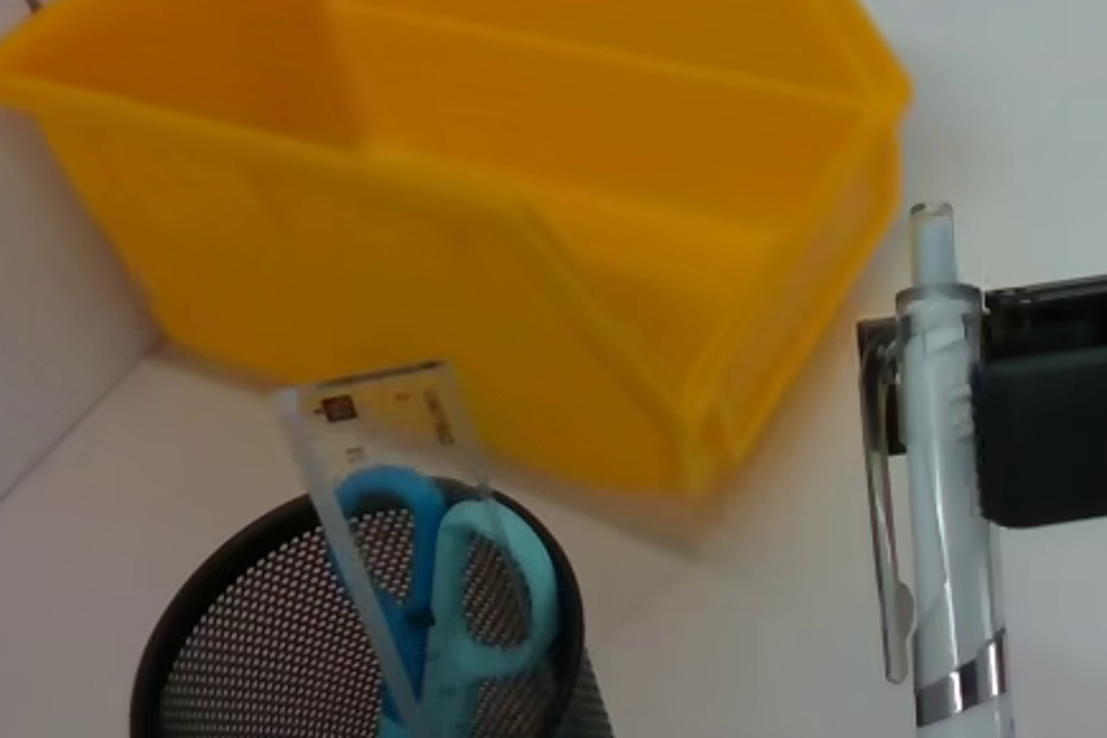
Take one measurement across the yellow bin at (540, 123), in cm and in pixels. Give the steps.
Real span ≈ 24.6 cm
Edge pixels: (7, 103), (891, 209)
Span in pixels = √((891 - 7)² + (209 - 103)²) = 890 px
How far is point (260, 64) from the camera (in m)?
0.502
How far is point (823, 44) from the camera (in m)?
0.434
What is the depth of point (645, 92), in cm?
47.8
